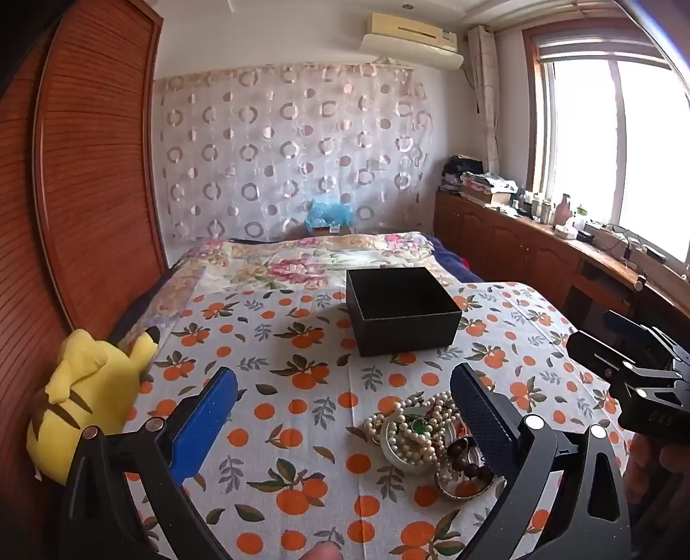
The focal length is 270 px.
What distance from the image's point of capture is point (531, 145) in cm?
140.0

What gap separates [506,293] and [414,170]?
1934 mm

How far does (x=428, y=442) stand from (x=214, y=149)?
87.12 inches

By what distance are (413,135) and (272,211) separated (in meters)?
1.34

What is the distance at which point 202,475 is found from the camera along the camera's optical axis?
169 millimetres

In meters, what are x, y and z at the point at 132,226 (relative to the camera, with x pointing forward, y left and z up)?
(0.828, 0.897, 0.281)

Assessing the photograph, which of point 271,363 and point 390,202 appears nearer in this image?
point 271,363

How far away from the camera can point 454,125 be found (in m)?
1.90

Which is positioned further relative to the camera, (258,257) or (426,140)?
(426,140)

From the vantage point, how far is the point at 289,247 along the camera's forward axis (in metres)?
1.42

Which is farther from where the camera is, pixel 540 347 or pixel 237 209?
pixel 237 209

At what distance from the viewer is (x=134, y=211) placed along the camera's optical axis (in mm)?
838

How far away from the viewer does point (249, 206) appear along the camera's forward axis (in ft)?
6.41

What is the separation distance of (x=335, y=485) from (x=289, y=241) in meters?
1.40

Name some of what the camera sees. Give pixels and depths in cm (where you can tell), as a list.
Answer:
- floral quilt (311, 258): 132.8 cm
- yellow plush toy (90, 392)
- wooden wardrobe (86, 181)

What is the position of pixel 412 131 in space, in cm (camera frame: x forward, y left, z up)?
(188.4, -57.4, 136.2)

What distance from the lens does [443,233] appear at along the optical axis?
219.6cm

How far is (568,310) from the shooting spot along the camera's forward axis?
3.542ft
